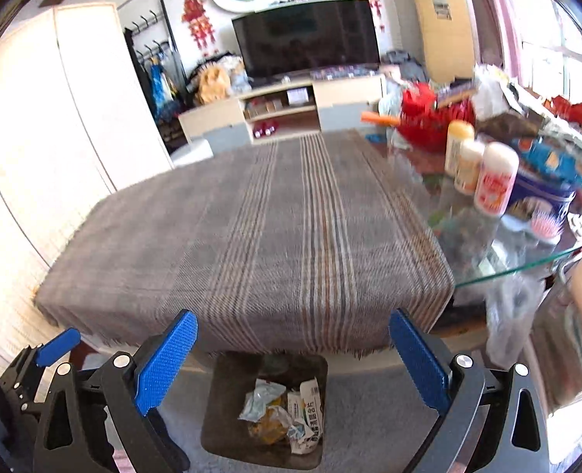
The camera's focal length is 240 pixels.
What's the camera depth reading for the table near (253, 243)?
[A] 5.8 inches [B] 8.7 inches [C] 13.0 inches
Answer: [C]
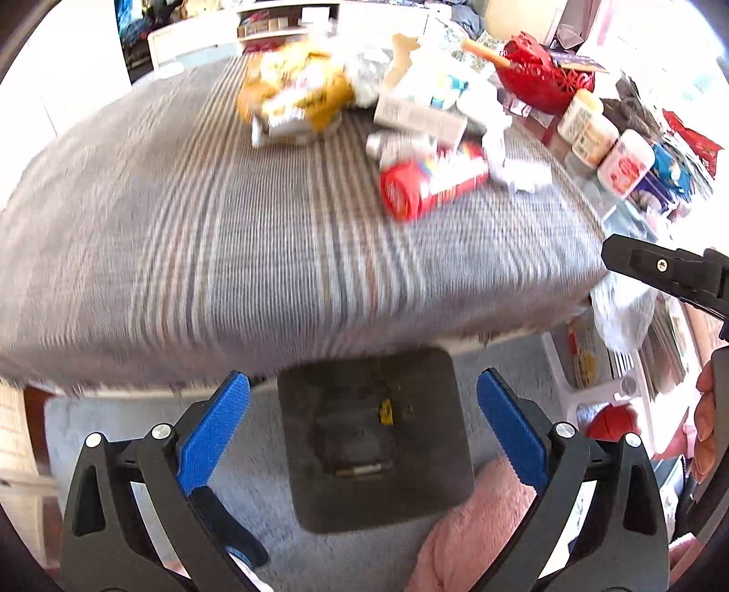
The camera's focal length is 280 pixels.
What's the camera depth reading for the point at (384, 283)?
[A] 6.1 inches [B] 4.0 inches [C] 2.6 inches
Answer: [A]
